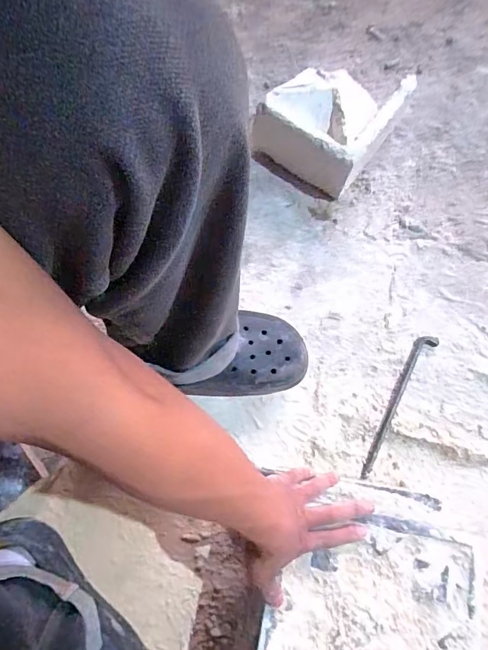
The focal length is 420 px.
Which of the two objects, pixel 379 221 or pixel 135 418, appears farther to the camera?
pixel 379 221

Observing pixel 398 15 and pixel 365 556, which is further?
pixel 398 15

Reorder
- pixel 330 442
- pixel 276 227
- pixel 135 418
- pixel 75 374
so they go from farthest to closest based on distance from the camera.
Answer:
pixel 276 227 → pixel 330 442 → pixel 135 418 → pixel 75 374

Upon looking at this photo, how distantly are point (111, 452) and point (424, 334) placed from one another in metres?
0.578

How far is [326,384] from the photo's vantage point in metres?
0.636

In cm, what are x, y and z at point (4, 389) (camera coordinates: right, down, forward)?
(-9.2, 2.5, 16.2)

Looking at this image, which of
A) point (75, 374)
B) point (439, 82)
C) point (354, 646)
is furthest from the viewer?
point (439, 82)

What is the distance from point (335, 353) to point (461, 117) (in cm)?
51.9

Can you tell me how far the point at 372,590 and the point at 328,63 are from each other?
2.824 ft

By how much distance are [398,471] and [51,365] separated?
0.569 m

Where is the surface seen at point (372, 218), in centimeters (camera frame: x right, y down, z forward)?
(21.5, -17.8, 71.2)

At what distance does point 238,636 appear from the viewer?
0.544 m

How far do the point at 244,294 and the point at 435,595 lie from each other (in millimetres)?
437

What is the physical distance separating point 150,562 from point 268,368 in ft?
0.999

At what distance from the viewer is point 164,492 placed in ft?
0.738

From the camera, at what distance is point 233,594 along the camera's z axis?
555 mm

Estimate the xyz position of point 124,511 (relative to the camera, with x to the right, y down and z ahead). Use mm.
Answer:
(-162, 253, 574)

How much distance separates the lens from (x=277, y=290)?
65.6cm

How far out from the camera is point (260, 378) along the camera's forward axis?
1.837 ft

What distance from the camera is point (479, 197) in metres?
0.748

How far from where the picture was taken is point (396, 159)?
75.8cm

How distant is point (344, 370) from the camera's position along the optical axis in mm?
644

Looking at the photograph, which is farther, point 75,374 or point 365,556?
point 365,556
